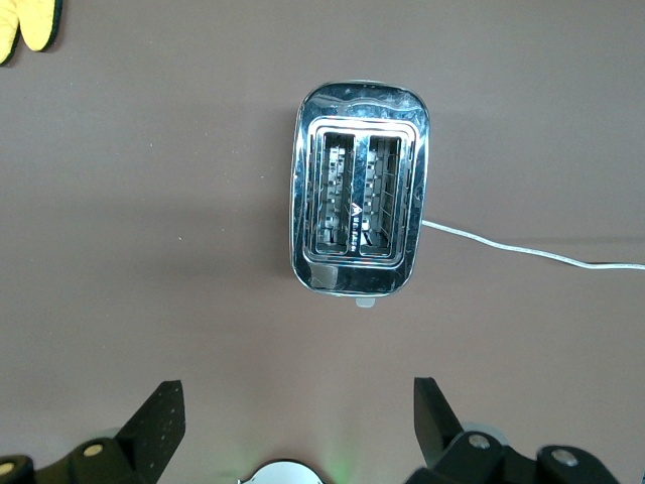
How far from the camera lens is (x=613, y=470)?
730 mm

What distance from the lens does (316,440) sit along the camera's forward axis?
28.59 inches

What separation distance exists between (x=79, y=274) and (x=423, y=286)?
0.588 meters

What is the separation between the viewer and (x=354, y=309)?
669 mm

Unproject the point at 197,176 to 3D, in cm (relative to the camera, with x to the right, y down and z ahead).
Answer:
(-20.5, -10.7, 62.5)

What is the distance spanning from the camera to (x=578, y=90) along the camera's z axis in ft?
1.928

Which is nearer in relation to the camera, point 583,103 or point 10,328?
point 583,103

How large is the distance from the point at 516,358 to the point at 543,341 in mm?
55

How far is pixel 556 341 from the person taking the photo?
0.676 meters

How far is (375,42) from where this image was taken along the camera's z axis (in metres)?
0.578

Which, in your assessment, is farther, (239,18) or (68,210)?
(68,210)

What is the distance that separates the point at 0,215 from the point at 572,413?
1055 mm

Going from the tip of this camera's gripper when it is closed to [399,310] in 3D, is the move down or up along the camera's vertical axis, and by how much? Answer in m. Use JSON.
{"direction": "down", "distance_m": 0.054}

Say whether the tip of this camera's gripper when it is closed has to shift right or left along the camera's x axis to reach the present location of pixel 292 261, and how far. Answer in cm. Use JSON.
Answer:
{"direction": "left", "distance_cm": 2.8}

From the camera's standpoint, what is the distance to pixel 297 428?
2.367 ft

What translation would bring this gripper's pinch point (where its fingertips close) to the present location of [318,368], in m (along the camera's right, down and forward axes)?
(0.001, 0.163, 0.531)

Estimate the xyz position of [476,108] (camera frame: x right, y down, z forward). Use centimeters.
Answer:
(23.2, -20.8, 59.5)

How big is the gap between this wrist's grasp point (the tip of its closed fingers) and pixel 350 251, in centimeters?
31.1

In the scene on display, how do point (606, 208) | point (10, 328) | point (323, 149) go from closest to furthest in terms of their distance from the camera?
1. point (323, 149)
2. point (606, 208)
3. point (10, 328)

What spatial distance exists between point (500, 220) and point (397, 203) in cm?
26.9

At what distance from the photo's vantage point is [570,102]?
592mm

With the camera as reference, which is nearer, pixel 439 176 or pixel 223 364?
pixel 439 176

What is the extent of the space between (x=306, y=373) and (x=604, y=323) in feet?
1.721

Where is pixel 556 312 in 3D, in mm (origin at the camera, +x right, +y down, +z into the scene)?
(398, 118, 664)

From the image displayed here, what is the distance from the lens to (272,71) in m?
0.589

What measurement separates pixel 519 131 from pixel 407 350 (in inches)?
15.86

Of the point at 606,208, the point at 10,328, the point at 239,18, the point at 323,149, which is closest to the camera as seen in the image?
the point at 323,149
